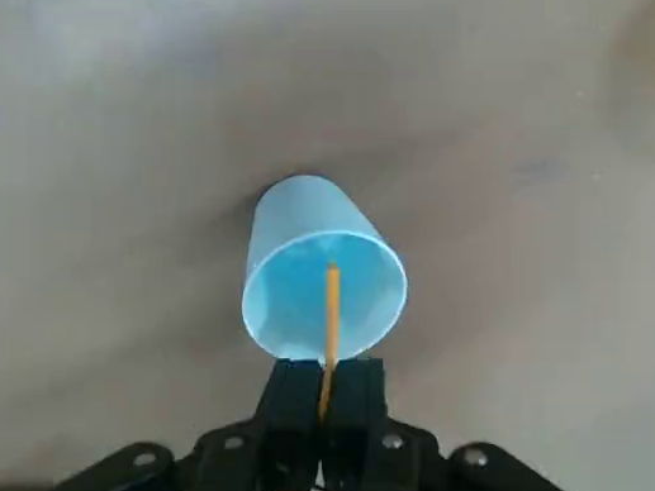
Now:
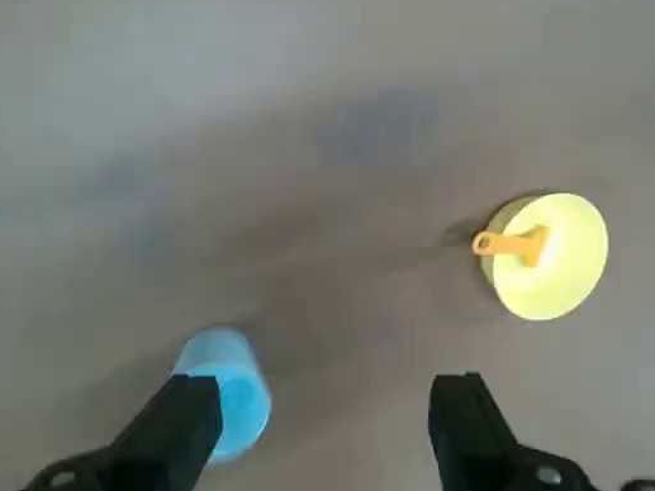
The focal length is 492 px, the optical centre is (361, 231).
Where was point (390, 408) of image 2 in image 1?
[538, 280]
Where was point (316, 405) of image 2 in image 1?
[441, 279]
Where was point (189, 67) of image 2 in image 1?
out of view
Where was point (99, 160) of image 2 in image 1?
out of view
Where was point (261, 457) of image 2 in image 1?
[371, 349]
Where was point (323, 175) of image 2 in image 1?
out of view
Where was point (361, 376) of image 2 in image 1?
[503, 237]
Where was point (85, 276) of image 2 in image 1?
[104, 93]
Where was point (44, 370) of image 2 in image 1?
[71, 240]
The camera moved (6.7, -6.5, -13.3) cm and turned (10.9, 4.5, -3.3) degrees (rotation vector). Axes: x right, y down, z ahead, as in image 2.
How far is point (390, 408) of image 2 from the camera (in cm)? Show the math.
Same point in image 1: (538, 280)
Lens distortion: small
Without the rotation = (538, 280) rotated by (-10.9, -4.5, 3.3) degrees = (496, 384)
Shift in x = 496 − 390 = 106 px
Pixels from centre = 496 − 361 = 135 px
Depth = (focal length × move right − pixels from centre × move ahead) ÷ shift = (492 × 6.7 − 135 × (-13.3)) ÷ 106 = (3296.4 − (-1795.5)) ÷ 106 = 5091.9 ÷ 106 = 48.0 cm
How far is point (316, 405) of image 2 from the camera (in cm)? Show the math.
Same point in image 1: (441, 279)
Lens distortion: small
Without the rotation = (441, 279) rotated by (-10.9, -4.5, 3.3) degrees = (398, 379)
Shift in x = 398 − 316 = 82 px
Pixels from centre = 398 − 361 = 37 px
Depth = (focal length × move right − pixels from centre × move ahead) ÷ shift = (492 × 6.7 − 37 × (-13.3)) ÷ 82 = (3296.4 − (-492.1)) ÷ 82 = 3788.5 ÷ 82 = 46.2 cm
